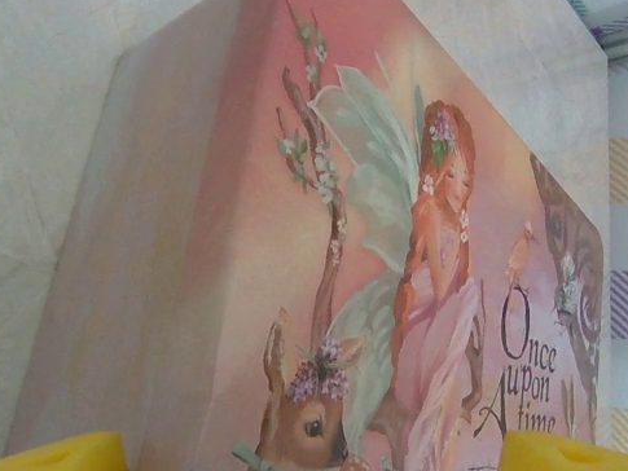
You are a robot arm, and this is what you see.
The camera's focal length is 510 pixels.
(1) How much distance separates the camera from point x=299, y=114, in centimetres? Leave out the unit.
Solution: 10.8
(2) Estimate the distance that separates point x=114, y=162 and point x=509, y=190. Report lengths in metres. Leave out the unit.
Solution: 0.133
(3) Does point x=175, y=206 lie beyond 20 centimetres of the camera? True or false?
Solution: False
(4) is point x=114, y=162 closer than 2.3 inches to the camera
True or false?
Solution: False
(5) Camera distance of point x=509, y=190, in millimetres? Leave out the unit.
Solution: 185
